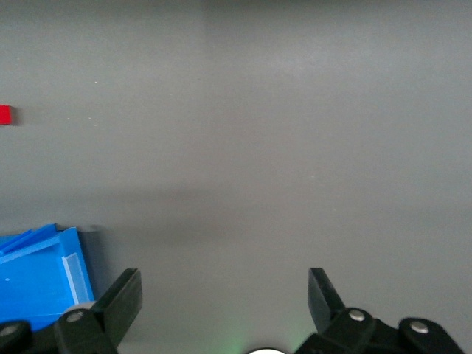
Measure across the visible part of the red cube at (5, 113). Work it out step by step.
Actual size ≈ 3.5 cm
Edges: (5, 105), (5, 124)
Size in the image = 124 - 105 = 19 px
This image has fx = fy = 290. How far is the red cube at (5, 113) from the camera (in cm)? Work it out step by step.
Distance = focal length · actual size / size in the image = 290 · 3.5 / 19 = 53.4 cm
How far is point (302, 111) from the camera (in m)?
0.539
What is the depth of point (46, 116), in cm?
55.8
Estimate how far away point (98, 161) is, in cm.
57.8
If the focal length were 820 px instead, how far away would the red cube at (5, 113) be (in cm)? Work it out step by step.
Distance = focal length · actual size / size in the image = 820 · 3.5 / 19 = 151.1 cm
